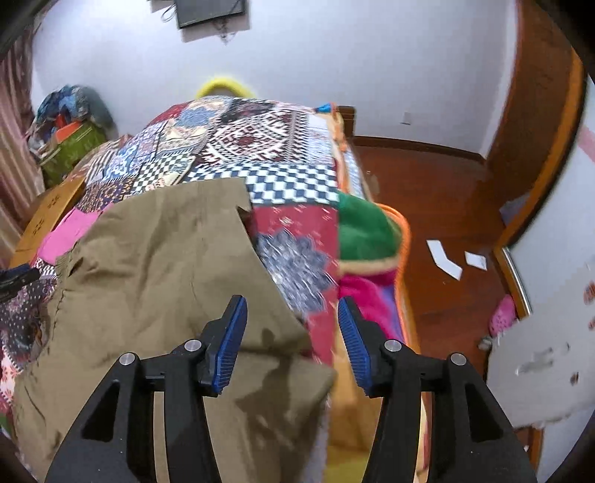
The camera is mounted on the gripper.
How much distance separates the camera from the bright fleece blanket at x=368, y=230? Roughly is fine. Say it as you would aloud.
twenty-nine centimetres
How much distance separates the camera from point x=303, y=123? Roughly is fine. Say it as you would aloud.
forty-six centimetres
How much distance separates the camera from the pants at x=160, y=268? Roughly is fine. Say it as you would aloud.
twenty-two centimetres
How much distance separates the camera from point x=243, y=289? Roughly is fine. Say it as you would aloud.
nineteen centimetres
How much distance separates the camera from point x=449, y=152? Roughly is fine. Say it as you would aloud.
one hundred forty-five centimetres
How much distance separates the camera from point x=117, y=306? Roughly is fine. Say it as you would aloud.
nineteen centimetres
